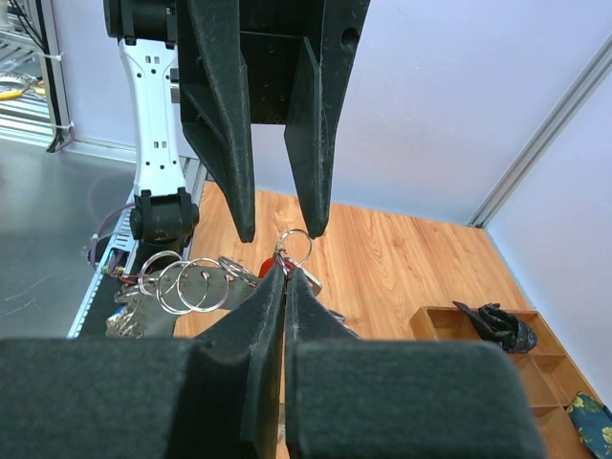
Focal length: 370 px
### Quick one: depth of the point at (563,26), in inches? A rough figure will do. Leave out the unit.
27

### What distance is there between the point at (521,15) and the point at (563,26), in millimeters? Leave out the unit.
91

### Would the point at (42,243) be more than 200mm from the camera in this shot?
Yes

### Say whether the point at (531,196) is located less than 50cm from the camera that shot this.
No

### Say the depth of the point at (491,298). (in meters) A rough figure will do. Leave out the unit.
0.77

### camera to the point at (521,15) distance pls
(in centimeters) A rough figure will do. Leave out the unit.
68

